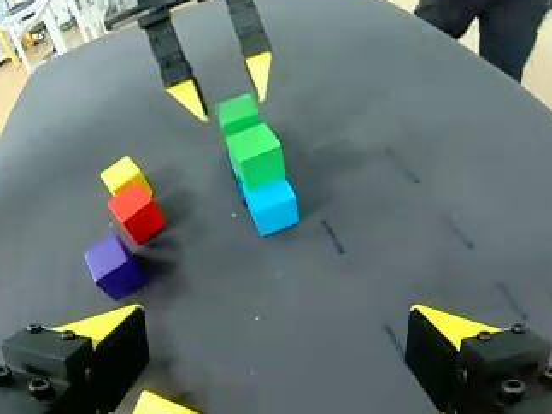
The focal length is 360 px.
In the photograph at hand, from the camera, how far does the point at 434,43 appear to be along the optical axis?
0.414 m

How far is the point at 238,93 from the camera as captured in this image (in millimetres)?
389

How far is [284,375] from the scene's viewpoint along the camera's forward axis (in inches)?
7.68

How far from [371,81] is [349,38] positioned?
0.381ft

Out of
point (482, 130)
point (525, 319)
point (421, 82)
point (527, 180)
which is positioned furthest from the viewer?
point (421, 82)

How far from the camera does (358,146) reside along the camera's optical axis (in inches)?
12.13

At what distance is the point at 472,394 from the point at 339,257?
0.178 metres

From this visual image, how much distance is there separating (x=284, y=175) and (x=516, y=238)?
17.9cm

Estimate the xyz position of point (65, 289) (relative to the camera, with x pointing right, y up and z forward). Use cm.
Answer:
(-16.9, -6.9, 25.0)

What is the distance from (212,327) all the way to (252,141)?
0.125m

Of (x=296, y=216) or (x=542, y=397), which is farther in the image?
(x=296, y=216)

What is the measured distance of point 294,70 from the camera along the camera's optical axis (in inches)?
15.93

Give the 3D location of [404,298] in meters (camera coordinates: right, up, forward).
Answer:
(0.080, -0.059, 0.214)

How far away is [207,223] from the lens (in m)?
0.277

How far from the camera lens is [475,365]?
63mm

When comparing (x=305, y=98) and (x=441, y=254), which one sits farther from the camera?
(x=305, y=98)

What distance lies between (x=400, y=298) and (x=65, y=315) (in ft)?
0.793

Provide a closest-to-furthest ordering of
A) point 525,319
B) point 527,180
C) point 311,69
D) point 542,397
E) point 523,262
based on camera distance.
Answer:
point 542,397 → point 525,319 → point 523,262 → point 527,180 → point 311,69

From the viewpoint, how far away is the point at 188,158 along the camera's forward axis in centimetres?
32.9

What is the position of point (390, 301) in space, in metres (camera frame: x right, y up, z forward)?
(0.071, -0.060, 0.214)

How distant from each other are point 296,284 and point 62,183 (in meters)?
0.270

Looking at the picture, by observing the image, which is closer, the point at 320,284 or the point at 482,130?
the point at 320,284

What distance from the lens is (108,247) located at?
0.234 meters
